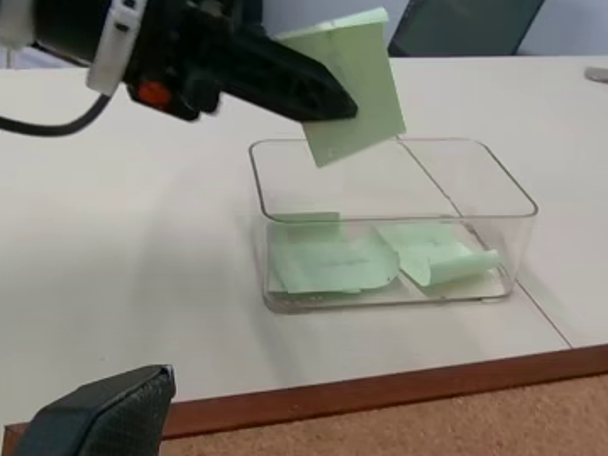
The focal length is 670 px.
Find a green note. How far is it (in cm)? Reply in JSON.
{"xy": [351, 65], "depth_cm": 29.3}
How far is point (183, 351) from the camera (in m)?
0.327
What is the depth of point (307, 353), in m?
0.332
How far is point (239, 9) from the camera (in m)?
0.259
